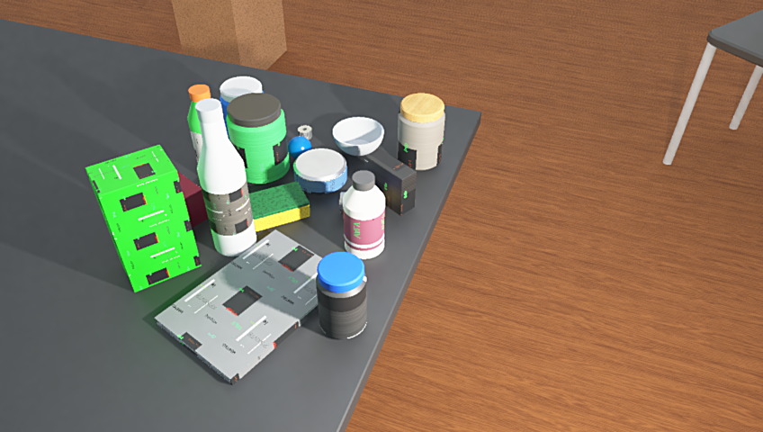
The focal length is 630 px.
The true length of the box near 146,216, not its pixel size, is 0.177 m.
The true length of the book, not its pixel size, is 0.212 m.
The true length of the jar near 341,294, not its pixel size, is 0.110 m.
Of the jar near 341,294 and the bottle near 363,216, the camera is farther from the bottle.
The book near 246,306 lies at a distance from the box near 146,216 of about 0.169 m.
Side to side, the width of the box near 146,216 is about 0.094 m.
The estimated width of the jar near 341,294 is 0.056 m.
